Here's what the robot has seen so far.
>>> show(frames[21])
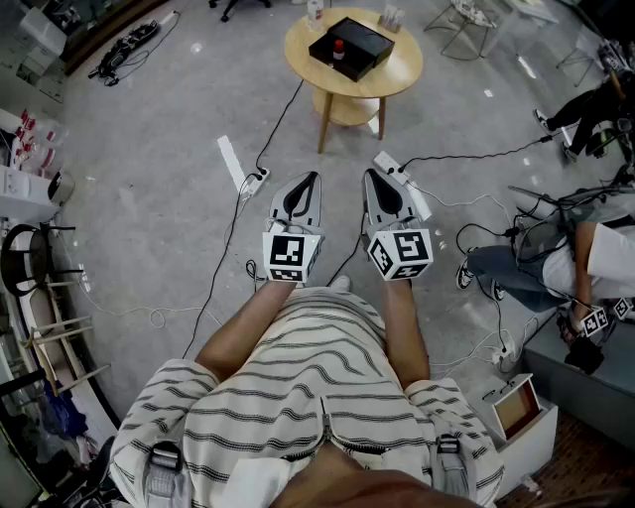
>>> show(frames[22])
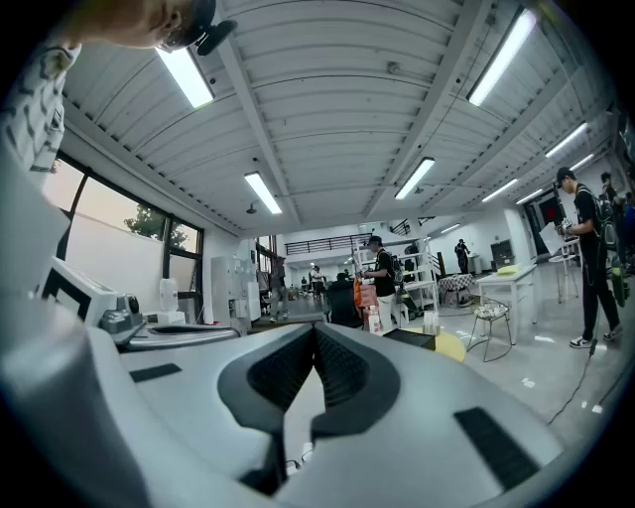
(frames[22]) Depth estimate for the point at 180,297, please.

2.43 metres

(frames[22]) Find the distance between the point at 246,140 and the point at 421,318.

4.34 metres

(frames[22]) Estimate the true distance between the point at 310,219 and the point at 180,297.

3.76 metres

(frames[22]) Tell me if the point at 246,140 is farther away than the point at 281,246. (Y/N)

N

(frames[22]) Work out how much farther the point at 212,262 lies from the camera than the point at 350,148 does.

1.01 metres

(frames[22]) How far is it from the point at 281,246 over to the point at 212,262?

2.38 metres

